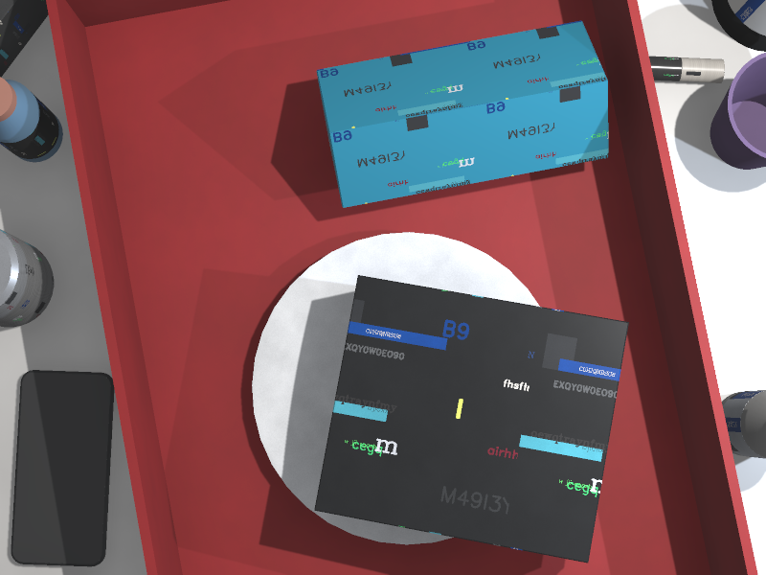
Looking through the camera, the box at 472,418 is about 1.010 m away.
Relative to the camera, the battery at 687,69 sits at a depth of 1.124 m.
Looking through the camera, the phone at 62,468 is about 1.103 m away.
